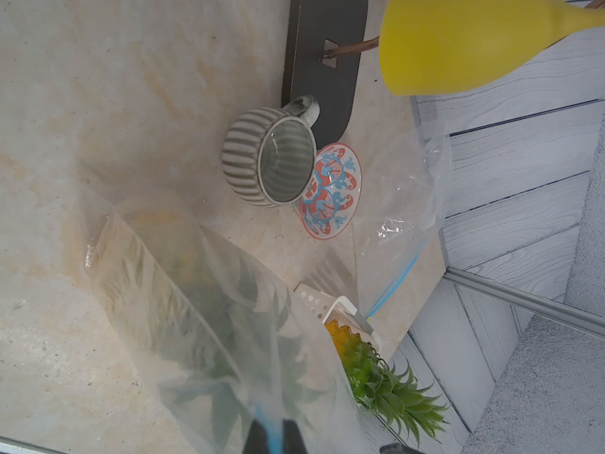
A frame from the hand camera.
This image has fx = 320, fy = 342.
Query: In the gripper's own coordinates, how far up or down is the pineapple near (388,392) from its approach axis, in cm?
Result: Go 28.3 centimeters down.
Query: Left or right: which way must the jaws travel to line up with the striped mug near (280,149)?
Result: For the striped mug near (280,149), it's right.
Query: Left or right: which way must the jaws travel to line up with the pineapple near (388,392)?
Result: For the pineapple near (388,392), it's right.
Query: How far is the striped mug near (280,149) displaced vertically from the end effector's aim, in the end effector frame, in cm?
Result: Just 2.0 centimeters up.
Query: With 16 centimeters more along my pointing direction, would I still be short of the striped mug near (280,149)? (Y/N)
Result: Y
